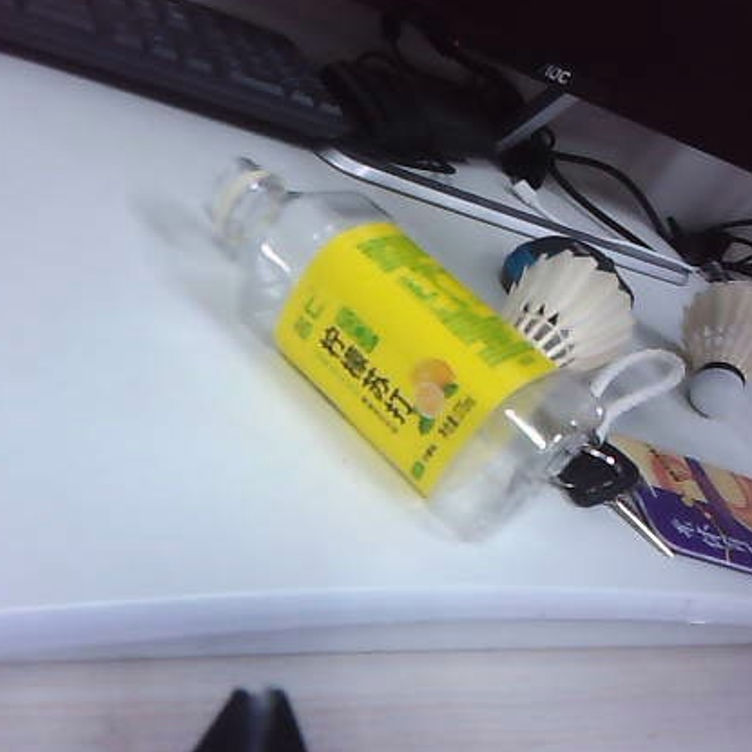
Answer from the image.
To face the keyboard at (31, 2) head-on, the hand should translate 14.4 centimeters left and 4.7 centimeters up.
With the gripper as reference, the white feather shuttlecock at (568, 305) sits to the right.
Measured sideways from the fingers, the position of the purple card at (713, 513) is 17.2 centimeters right.
The axial distance from the jaws to the keyboard at (31, 2) is 37.0 centimeters.
The along-axis distance from the fingertips to the white feather shuttlecock at (568, 305) works out to 26.4 centimeters.
